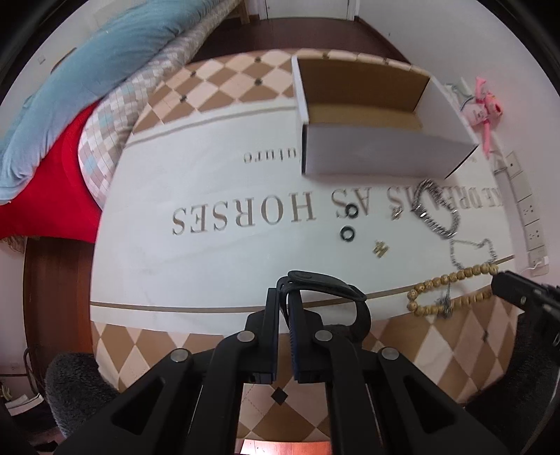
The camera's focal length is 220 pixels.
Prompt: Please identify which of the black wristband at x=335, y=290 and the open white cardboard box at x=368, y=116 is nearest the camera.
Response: That would be the black wristband.

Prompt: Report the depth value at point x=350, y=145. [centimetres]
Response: That's 15.9 centimetres.

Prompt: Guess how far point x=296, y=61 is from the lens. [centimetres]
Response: It's roughly 16.5 centimetres from the lens.

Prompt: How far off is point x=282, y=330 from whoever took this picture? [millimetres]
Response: Close to 165 millimetres.

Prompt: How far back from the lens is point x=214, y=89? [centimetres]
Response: Estimated at 25.9 centimetres.

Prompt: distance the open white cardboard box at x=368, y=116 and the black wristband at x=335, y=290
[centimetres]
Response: About 21.9 centimetres.

